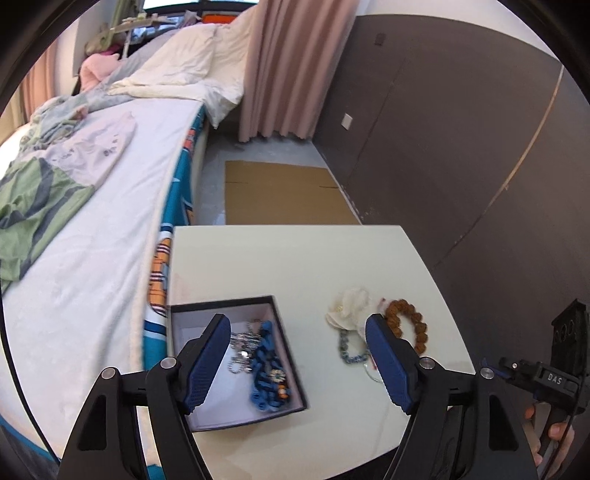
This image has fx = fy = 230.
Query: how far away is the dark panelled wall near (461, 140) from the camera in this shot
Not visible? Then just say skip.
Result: Around 57 cm
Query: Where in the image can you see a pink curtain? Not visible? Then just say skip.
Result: (284, 67)
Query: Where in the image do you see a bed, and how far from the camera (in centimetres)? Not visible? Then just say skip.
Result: (111, 229), 27 cm
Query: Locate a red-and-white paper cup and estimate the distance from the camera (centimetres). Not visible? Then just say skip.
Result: skip
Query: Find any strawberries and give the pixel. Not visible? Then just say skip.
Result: skip
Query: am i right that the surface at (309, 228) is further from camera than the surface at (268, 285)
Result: Yes
